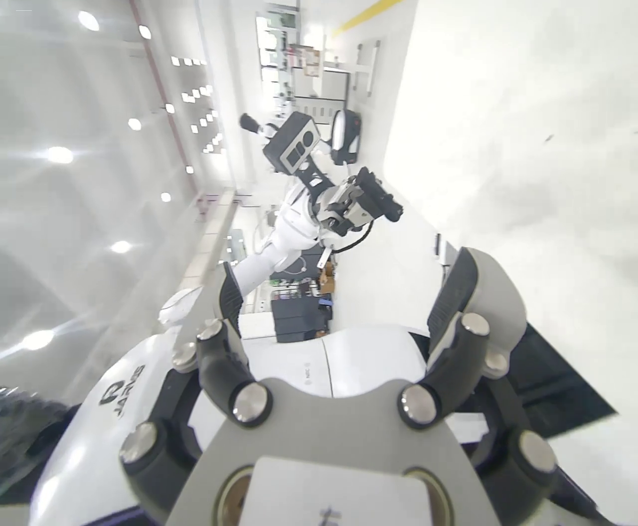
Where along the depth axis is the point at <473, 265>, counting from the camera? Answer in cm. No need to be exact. approximately 8 cm
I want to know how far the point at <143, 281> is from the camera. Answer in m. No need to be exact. approximately 4.44 m
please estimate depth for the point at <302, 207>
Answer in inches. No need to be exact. approximately 14 in
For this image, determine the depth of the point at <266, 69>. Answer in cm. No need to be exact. approximately 522 cm
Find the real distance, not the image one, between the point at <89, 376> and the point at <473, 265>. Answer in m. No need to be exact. approximately 5.54 m
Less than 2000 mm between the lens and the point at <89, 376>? no
